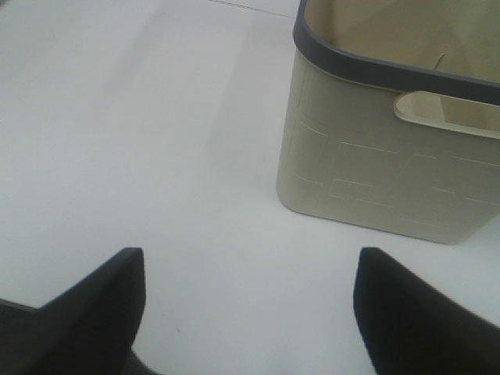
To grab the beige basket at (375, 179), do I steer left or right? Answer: right
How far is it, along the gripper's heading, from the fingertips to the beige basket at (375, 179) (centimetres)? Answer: roughly 22.5cm
